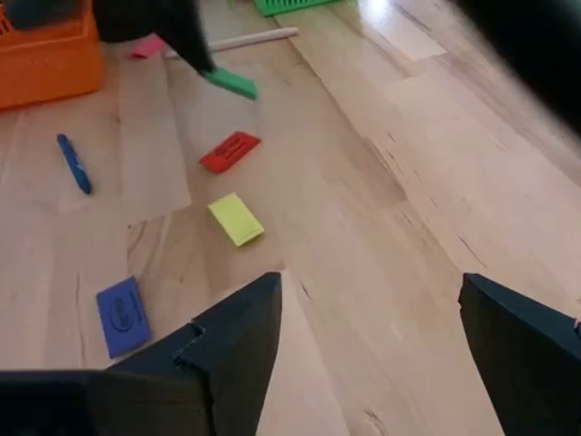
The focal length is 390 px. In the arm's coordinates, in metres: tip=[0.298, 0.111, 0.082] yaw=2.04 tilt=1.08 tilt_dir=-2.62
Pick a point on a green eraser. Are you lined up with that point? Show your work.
Green eraser: pixel (224, 80)
Spot straight below the gripper: (380, 399)
Offset right in the picture ≈ -0.125 m
Offset up in the picture ≈ 0.275 m
Picture right, in the arm's axes = (cos(yaw), sin(yaw)) = (cos(2.04), sin(2.04)) = (-0.452, 0.892)
Picture up, in the arm's axes = (-sin(yaw), cos(yaw)) = (-0.892, -0.452)
Move = offset right × picture right + offset up × picture up = -0.125 × (-0.452, 0.892) + 0.275 × (-0.892, -0.452) = (-0.189, -0.236) m
Goal = tip + move = (0.298, 0.111) + (-0.189, -0.236) = (0.109, -0.125) m
Distance to move = √((-0.189)² + (-0.236)²) = 0.302 m
Lined up (within 0.02 m)? 0.302 ≥ 0.02, so no
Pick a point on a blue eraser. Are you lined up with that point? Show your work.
Blue eraser: pixel (119, 303)
Spot straight below the gripper: (380, 399)
Offset right in the picture ≈ -0.144 m
Offset up in the picture ≈ 0.050 m
Picture right, in the arm's axes = (cos(yaw), sin(yaw)) = (cos(2.04), sin(2.04)) = (-0.452, 0.892)
Picture up, in the arm's axes = (-sin(yaw), cos(yaw)) = (-0.892, -0.452)
Move = offset right × picture right + offset up × picture up = -0.144 × (-0.452, 0.892) + 0.050 × (-0.892, -0.452) = (0.020, -0.151) m
Goal = tip + move = (0.298, 0.111) + (0.020, -0.151) = (0.318, -0.040) m
Distance to move = √(0.020² + (-0.151)²) = 0.152 m
Lined up (within 0.02 m)? 0.152 ≥ 0.02, so no
